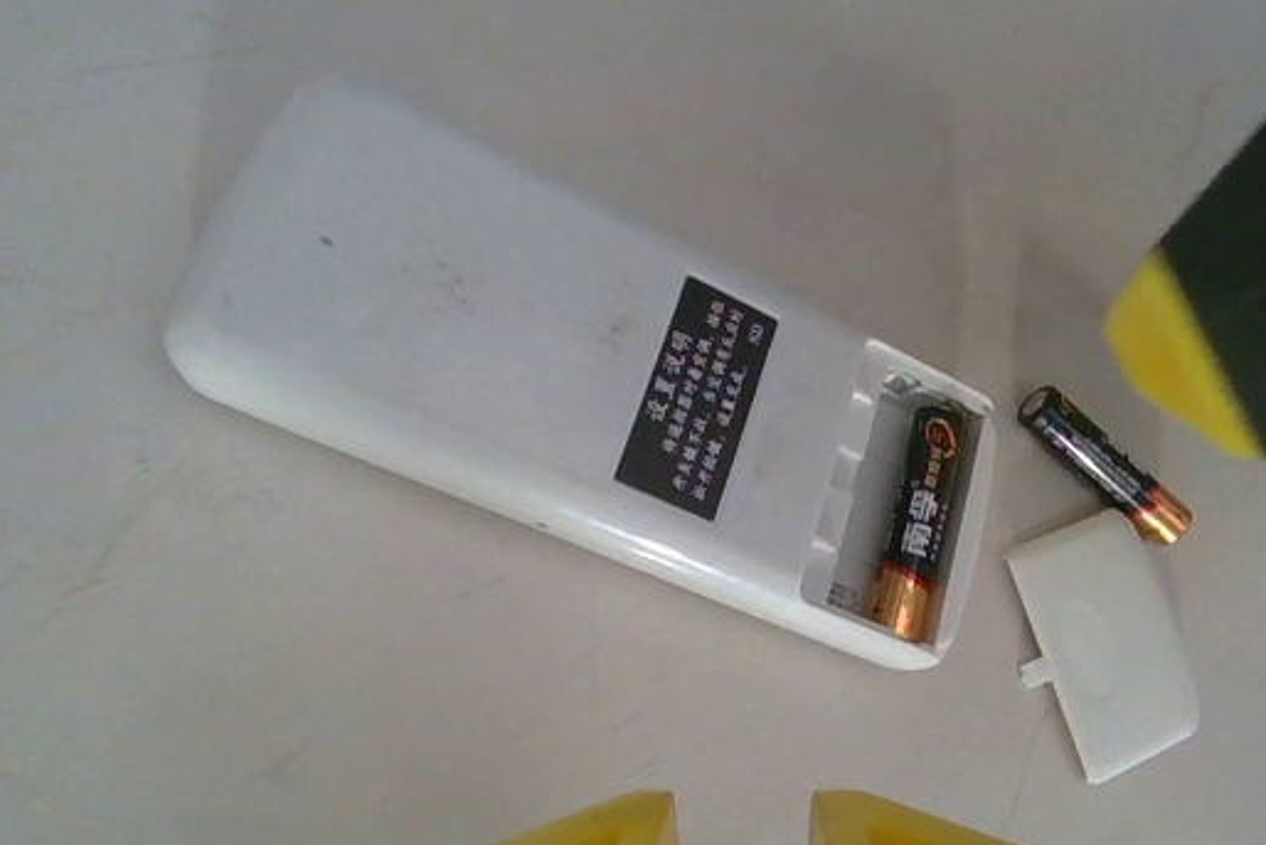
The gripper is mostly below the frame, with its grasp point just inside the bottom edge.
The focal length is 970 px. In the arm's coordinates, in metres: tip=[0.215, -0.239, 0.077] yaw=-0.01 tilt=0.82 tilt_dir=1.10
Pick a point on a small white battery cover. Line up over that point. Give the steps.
Small white battery cover: pixel (1109, 641)
Where the gripper would land: (567, 807)
Offset right in the image ≈ 0.107 m
Offset up in the image ≈ 0.028 m
Image right, in the arm's axes = (cos(yaw), sin(yaw)) = (cos(-0.01), sin(-0.01)) = (1.000, -0.010)
Image up, in the arm's axes = (-sin(yaw), cos(yaw)) = (0.010, 1.000)
Move = offset right × image right + offset up × image up = 0.107 × (1.000, -0.010) + 0.028 × (0.010, 1.000) = (0.107, 0.027) m
New position = tip + move = (0.215, -0.239) + (0.107, 0.027) = (0.322, -0.212) m
Length of the move = √(0.107² + 0.027²) = 0.110 m
Lined up before the move (within 0.02 m)? 0.110 ≥ 0.02, so no
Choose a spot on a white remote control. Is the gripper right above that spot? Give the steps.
White remote control: pixel (506, 358)
Where the gripper would land: (567, 807)
Offset right in the image ≈ -0.017 m
Offset up in the image ≈ 0.065 m
Image right, in the arm's axes = (cos(yaw), sin(yaw)) = (cos(-0.01), sin(-0.01)) = (1.000, -0.010)
Image up, in the arm's axes = (-sin(yaw), cos(yaw)) = (0.010, 1.000)
Move = offset right × image right + offset up × image up = -0.017 × (1.000, -0.010) + 0.065 × (0.010, 1.000) = (-0.016, 0.065) m
New position = tip + move = (0.215, -0.239) + (-0.016, 0.065) = (0.199, -0.174) m
Length of the move = √((-0.016)² + 0.065²) = 0.067 m
Lined up (within 0.02 m)? 0.067 ≥ 0.02, so no
